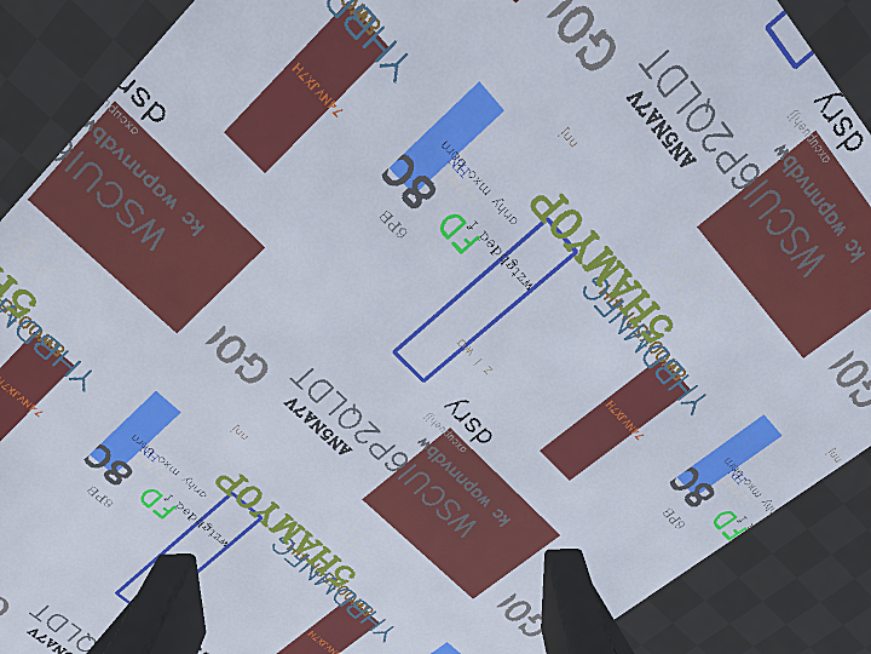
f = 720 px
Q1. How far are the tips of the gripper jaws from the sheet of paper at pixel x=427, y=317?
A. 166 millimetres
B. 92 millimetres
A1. B.

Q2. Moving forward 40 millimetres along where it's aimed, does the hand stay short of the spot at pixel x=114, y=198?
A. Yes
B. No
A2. A.

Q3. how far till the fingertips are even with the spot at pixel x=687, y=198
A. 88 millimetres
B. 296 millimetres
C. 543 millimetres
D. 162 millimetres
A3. A.

